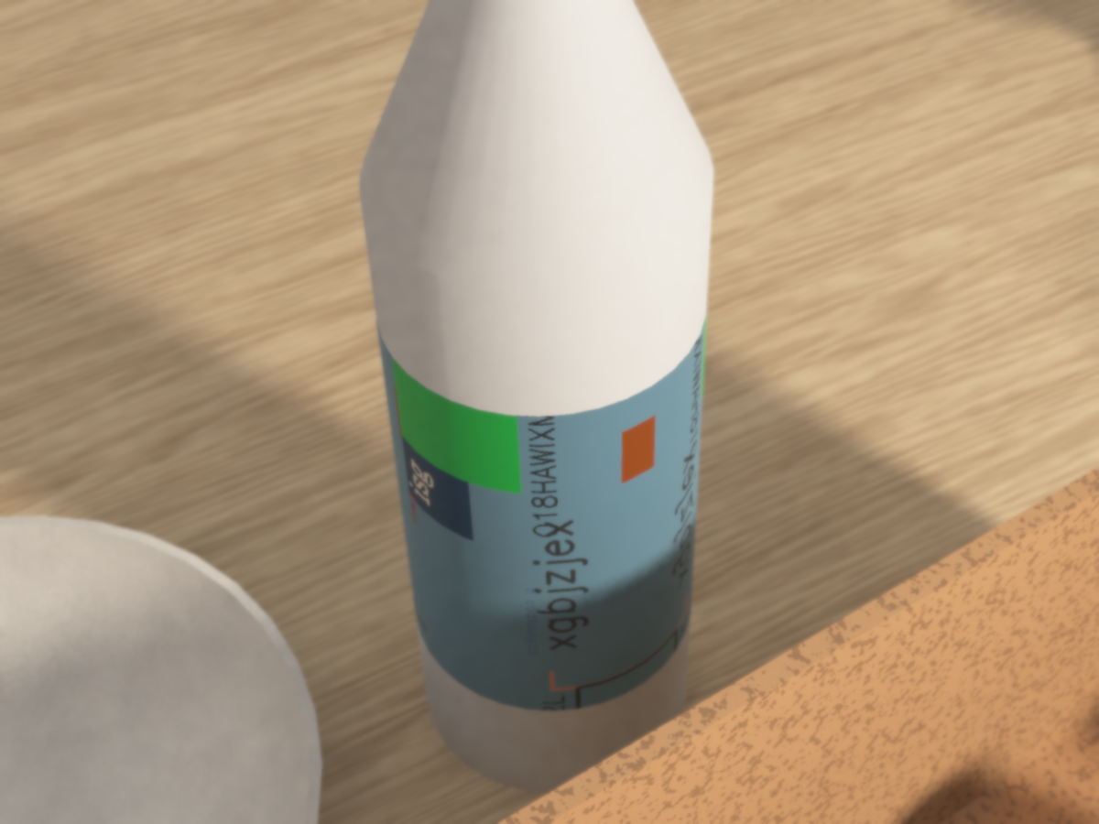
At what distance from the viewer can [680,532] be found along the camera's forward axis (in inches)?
16.73

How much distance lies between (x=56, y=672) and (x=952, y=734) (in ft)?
0.825

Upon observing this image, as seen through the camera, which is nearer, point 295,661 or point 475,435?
point 475,435

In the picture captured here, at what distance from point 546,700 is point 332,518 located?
131 millimetres

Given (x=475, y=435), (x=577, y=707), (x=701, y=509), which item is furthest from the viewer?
(x=701, y=509)

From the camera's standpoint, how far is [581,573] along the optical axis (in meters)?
0.409

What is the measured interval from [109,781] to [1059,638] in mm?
258

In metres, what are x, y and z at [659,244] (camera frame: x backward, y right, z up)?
(-0.349, 0.022, 0.034)

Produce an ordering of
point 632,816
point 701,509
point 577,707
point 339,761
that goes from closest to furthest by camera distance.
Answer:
1. point 632,816
2. point 577,707
3. point 339,761
4. point 701,509

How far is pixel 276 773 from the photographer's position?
1.488 ft

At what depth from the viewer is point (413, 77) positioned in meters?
0.343

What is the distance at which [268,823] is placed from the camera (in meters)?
0.446

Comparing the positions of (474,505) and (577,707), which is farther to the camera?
(577,707)

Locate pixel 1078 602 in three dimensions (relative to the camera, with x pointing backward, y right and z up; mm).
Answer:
(-424, 130, -47)

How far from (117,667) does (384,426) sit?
0.128 meters

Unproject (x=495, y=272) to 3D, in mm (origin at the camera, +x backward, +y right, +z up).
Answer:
(-343, -11, 28)

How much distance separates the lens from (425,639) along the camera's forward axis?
1.515ft

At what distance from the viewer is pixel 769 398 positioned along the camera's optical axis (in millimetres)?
581

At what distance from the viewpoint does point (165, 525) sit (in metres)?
0.549

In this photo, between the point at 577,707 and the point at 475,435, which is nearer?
the point at 475,435

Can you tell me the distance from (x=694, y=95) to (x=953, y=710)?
350mm

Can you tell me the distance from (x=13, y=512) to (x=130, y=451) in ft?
0.139

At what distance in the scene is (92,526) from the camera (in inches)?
19.38
